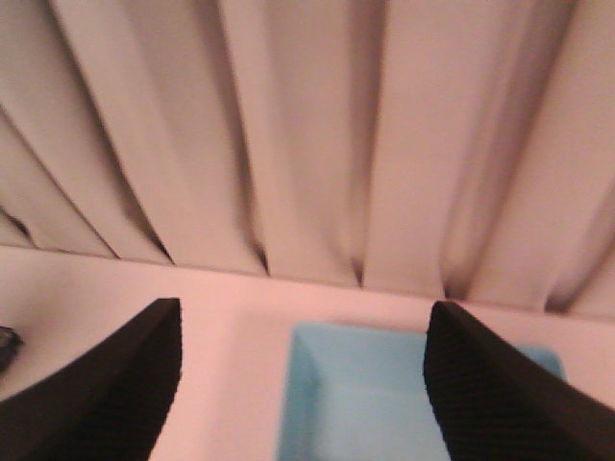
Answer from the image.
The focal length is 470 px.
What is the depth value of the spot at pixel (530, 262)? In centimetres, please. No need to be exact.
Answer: 47 cm.
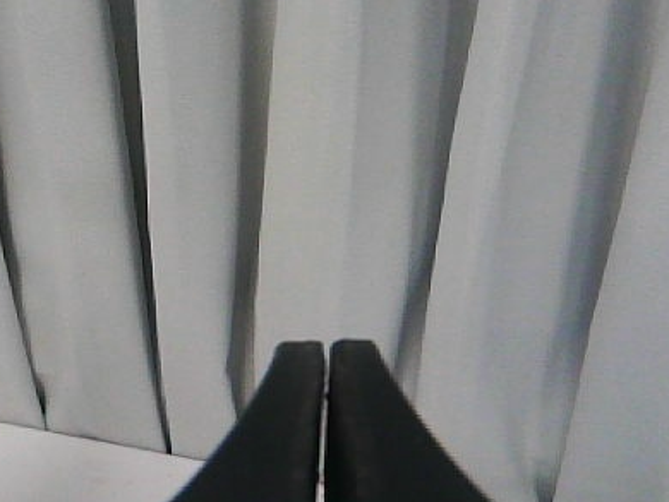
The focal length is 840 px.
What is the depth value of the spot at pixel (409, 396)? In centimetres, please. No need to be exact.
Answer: 68 cm.
